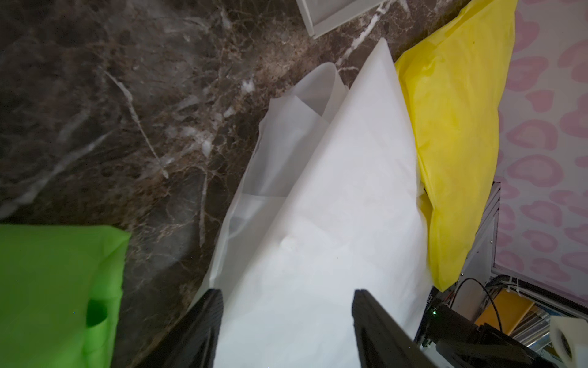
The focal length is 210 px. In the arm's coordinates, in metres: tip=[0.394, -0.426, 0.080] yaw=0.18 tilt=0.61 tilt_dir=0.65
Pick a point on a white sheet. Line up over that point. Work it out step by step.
White sheet: at (344, 238)
Where the gripper would land: (243, 245)
Gap right in the image ≈ 0.060 m
Gap up in the image ≈ 0.005 m
Image right, in the arm's axes = (cos(yaw), sin(yaw)) = (cos(0.18), sin(0.18)) = (0.984, 0.179)
Image up, in the arm's axes = (-sin(yaw), cos(yaw)) = (-0.179, 0.984)
Move = gap right × image right + gap up × image up = 0.060 × (0.984, 0.179) + 0.005 × (-0.179, 0.984) = (0.058, 0.016) m
Target = tip + move = (0.394, -0.426) + (0.058, 0.016) = (0.452, -0.410) m
Length of the move = √(0.058² + 0.016²) = 0.060 m
Lined up before the move (within 0.02 m)? 0.060 ≥ 0.02, so no
